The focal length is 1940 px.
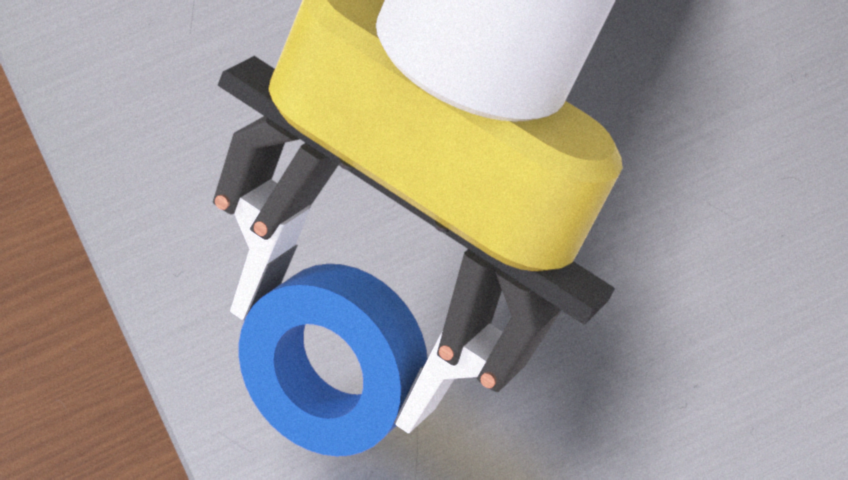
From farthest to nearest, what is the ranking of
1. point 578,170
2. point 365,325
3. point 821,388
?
point 821,388, point 365,325, point 578,170

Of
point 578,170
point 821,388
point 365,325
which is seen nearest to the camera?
point 578,170

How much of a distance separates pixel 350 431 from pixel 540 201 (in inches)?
4.45

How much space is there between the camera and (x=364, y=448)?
60.7cm

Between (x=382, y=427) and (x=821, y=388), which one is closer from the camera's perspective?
(x=382, y=427)

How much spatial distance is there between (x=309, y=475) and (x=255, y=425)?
1.15 inches

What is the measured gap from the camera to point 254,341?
0.612 metres

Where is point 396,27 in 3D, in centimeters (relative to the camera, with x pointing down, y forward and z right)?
(-5.8, 53.3, -0.8)

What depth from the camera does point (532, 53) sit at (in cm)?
52.1

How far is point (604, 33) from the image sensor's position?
0.815 meters

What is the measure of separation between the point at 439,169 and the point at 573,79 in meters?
0.045

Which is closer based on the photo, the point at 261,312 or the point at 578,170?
the point at 578,170

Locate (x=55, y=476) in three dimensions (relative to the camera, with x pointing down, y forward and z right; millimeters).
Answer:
(190, 1563, -296)

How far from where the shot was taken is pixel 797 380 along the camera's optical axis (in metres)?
0.761

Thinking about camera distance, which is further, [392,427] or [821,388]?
[821,388]

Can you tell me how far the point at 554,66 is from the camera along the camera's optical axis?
52.8 cm

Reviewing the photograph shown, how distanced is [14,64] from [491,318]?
309 millimetres

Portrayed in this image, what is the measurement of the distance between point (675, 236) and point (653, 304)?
0.100 feet

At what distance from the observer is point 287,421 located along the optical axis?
61.7cm

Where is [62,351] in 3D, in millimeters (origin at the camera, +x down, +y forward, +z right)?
(92, 1599, -297)

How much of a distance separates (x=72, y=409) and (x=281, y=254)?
3.322ft

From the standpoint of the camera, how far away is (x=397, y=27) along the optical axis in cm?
53.3

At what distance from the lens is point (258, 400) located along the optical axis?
0.620m
